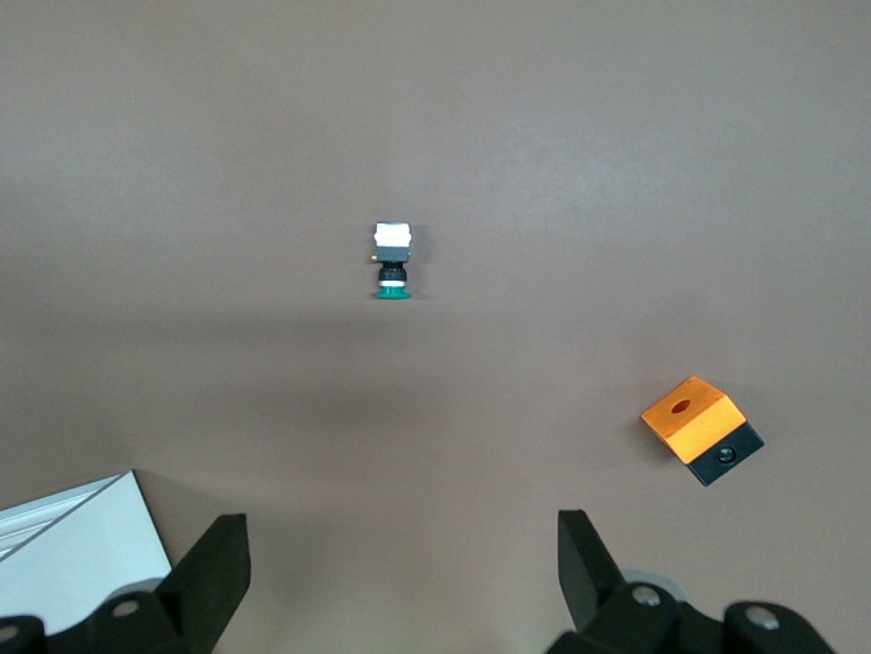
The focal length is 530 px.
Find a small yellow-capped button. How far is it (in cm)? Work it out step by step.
Location: (697, 414)
Opposite edges: (663, 441), (725, 394)
Apparent span = √((725 - 663)² + (441 - 394)²) = 78 px
Actual span ≈ 7.5 cm
Distance = focal length · actual span / apparent span = 530 · 7.5 / 78 = 51.0 cm
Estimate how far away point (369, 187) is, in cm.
55.6
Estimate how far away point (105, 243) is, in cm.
57.8
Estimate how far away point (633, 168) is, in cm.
54.2
